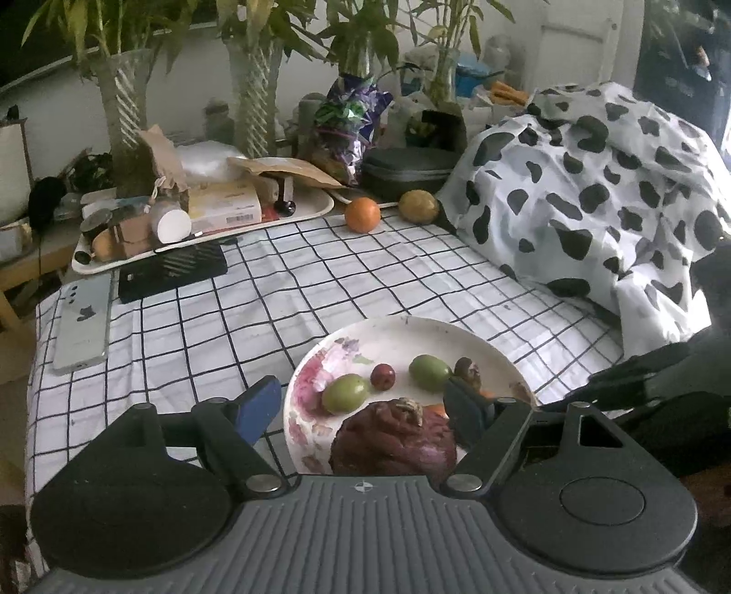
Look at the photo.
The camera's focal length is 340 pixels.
**Which sits closer to the camera, the yellow-green fruit at pixel x=418, y=207 or the dragon fruit at pixel x=393, y=439, in this frame?
(A) the dragon fruit
(B) the yellow-green fruit**
(A)

**The black case at pixel x=407, y=169 is how far from the camera?
(A) 127 mm
(B) 523 mm
(C) 258 mm**
(B)

**Compared to the phone at pixel x=82, y=320, how much farther from the lens is the cow-print cloth at pixel x=594, y=183?
(A) 202 mm
(B) 104 mm
(C) 54 mm**
(A)

**Say the depth of the cluttered tray at pixel x=201, y=229.
(A) 1635 mm
(B) 3136 mm
(C) 444 mm
(D) 852 mm**
(C)

**is the camera less than 100 mm away from pixel x=435, y=456
(A) No
(B) Yes**
(A)

**Report the depth value at pixel x=257, y=152.
(A) 542 mm
(B) 1577 mm
(C) 924 mm
(D) 2691 mm**
(A)

